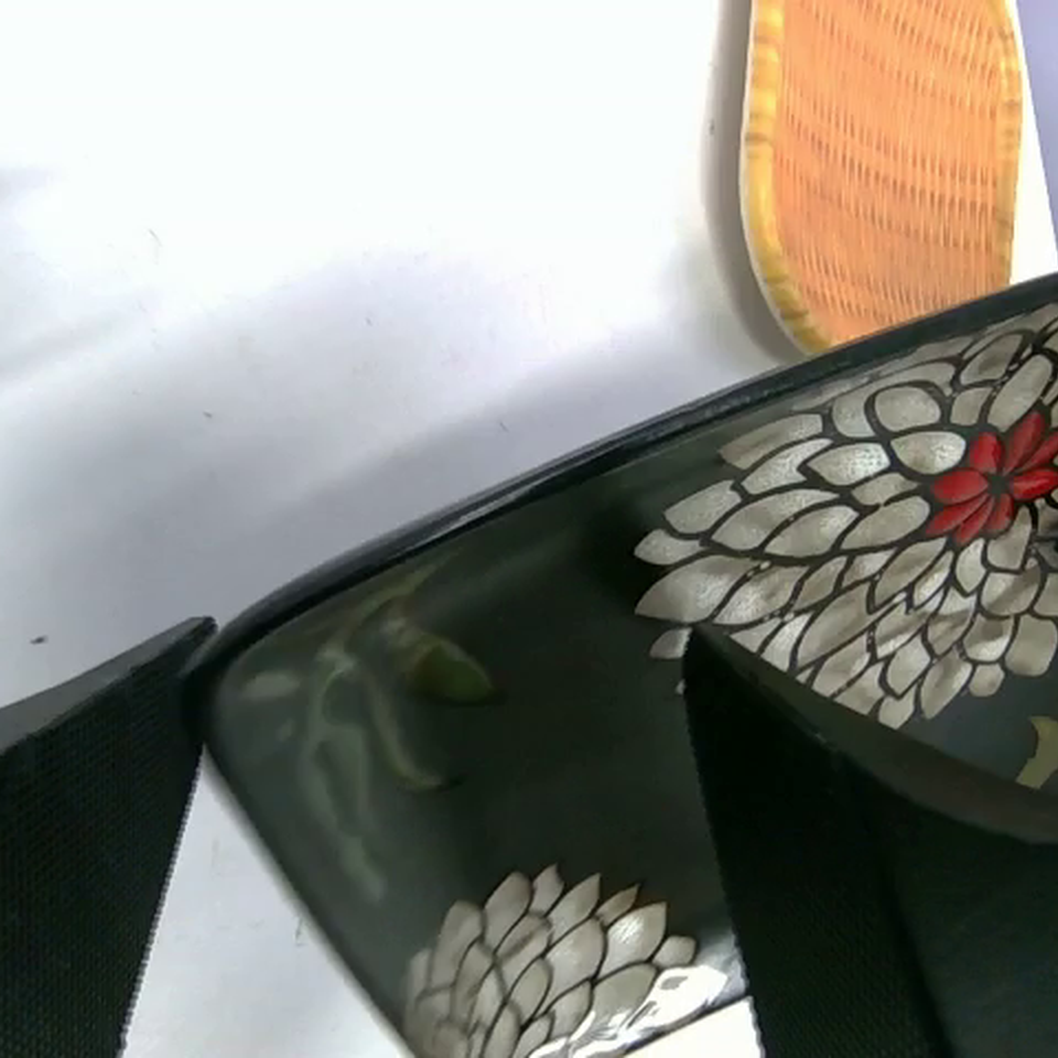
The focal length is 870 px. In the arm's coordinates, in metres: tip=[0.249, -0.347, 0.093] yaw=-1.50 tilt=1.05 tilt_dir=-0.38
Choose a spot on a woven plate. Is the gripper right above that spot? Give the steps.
Woven plate: at (884, 104)
Where the gripper would land: (447, 637)
Gap right in the picture ≈ 0.245 m
Gap up in the picture ≈ 0.193 m
Picture right, in the arm's axes = (cos(yaw), sin(yaw)) = (cos(-1.50), sin(-1.50)) = (0.071, -0.997)
Picture up, in the arm's axes = (-sin(yaw), cos(yaw)) = (0.997, 0.071)
Move = gap right · picture right + gap up · picture up = 0.245 · (0.071, -0.997) + 0.193 · (0.997, 0.071) = (0.210, -0.231) m
Target = tip + move = (0.249, -0.347) + (0.210, -0.231) = (0.459, -0.578) m
Distance to move = √(0.210² + (-0.231)²) = 0.312 m
Lined up (within 0.02 m)? 0.312 ≥ 0.02, so no
